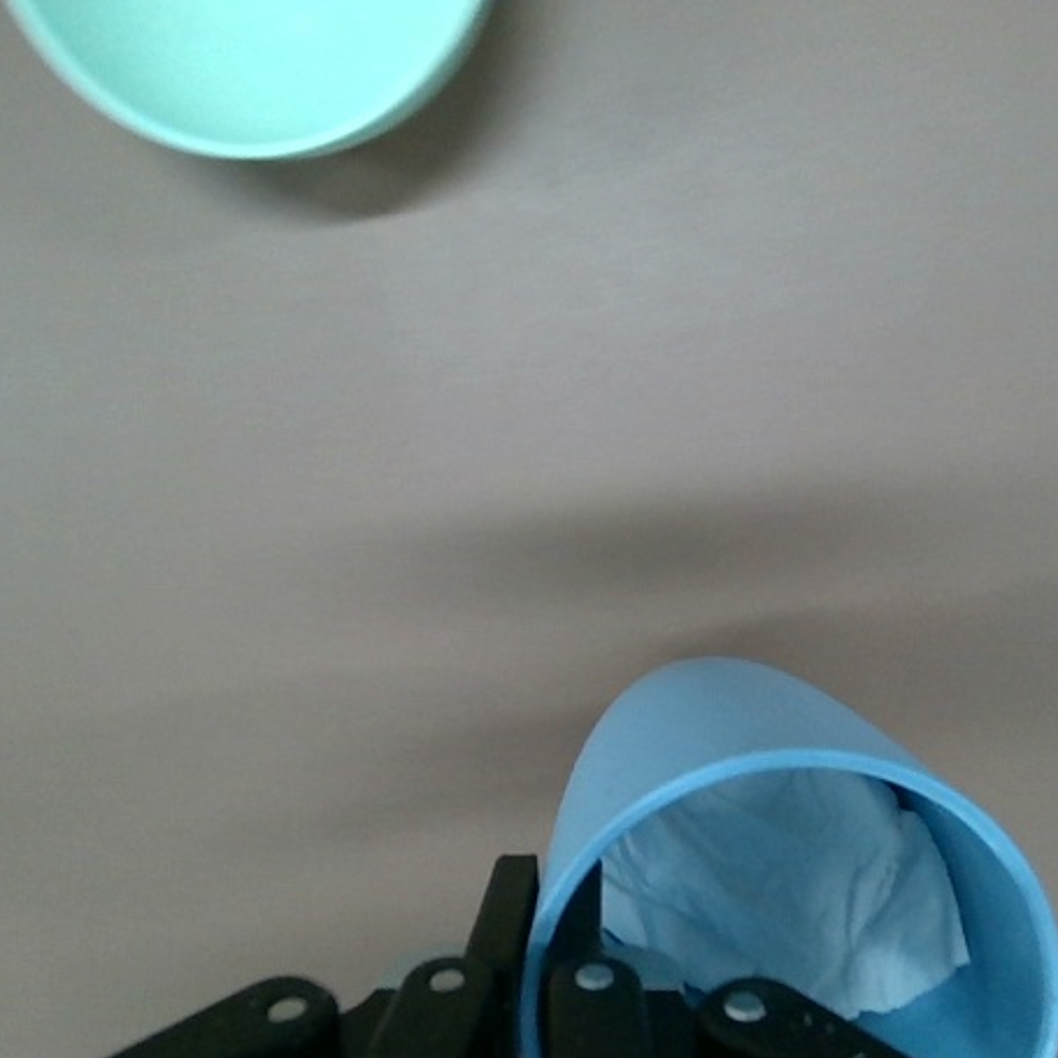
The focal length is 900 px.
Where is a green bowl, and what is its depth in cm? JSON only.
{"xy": [245, 70], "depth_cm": 26.9}
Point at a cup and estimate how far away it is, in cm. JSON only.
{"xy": [721, 726], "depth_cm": 17.3}
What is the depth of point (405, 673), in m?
0.32
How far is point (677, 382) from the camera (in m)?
0.30
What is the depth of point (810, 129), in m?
0.28
